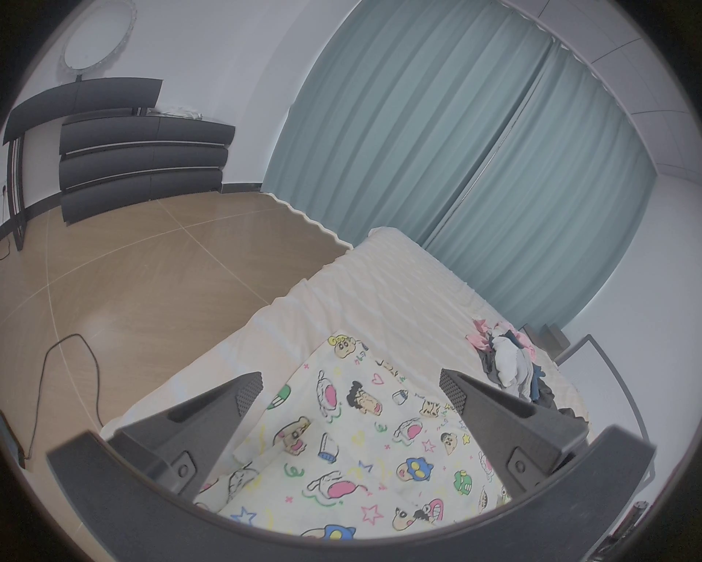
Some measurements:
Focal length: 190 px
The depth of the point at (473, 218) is 125.5 centimeters.
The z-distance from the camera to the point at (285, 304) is 33.5 centimeters.
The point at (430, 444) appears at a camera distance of 23.7 centimeters.
